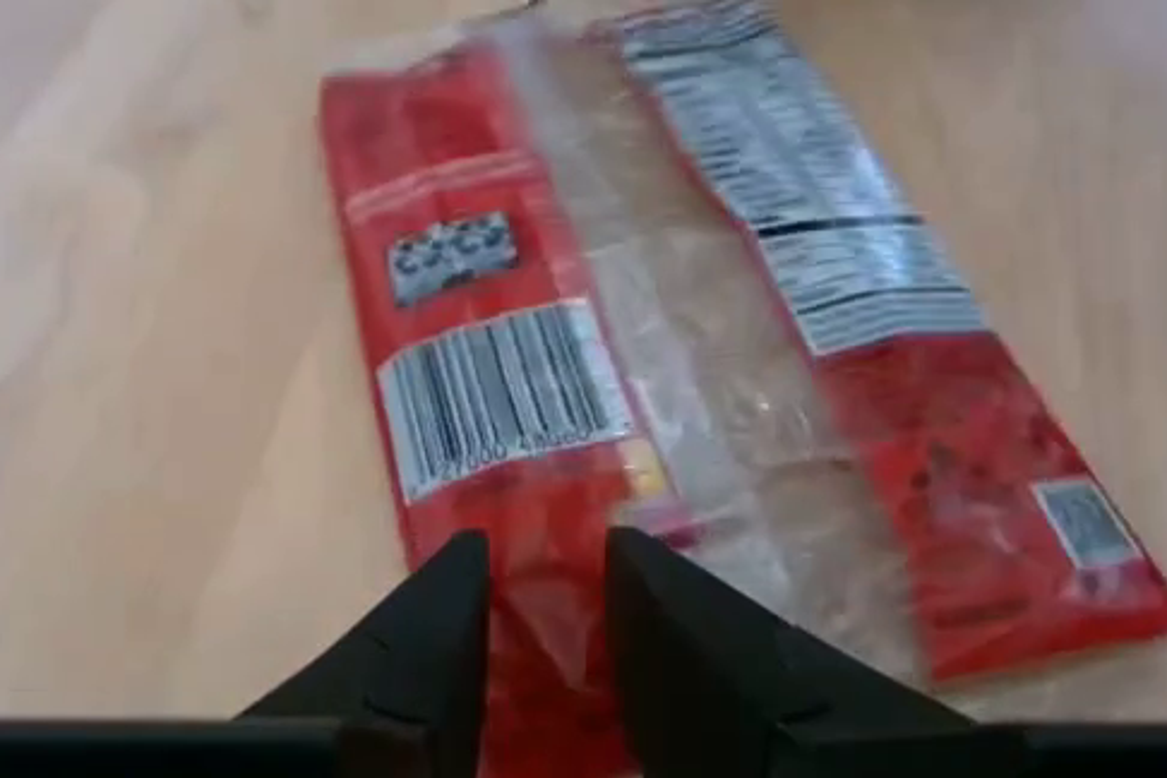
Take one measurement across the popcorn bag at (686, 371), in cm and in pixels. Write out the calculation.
Real size ≈ 10.2 cm
Edge pixels: (393, 468), (961, 282)
Apparent size = √((961 - 393)² + (468 - 282)²) = 598 px
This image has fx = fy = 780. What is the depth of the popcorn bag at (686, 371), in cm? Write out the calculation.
Depth = focal length × real size / apparent size = 780 × 10.2 / 598 = 13.3 cm
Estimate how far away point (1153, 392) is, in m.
0.134
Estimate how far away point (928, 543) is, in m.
0.113
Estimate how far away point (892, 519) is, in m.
0.115
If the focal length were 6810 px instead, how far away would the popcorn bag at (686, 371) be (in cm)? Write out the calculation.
Depth = focal length × real size / apparent size = 6810 × 10.2 / 598 = 116.2 cm
